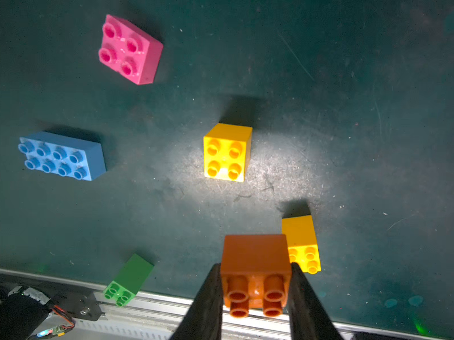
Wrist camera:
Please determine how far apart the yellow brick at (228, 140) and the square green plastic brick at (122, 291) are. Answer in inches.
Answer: Approx. 9.2 in.
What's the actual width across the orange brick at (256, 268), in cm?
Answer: Approx. 3.0 cm.
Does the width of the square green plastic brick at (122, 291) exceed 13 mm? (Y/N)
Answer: Y.
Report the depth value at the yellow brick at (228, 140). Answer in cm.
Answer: Approx. 14.1 cm.
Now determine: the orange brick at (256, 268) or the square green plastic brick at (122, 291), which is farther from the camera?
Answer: The square green plastic brick.
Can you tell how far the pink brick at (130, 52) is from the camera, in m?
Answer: Approx. 0.141 m.
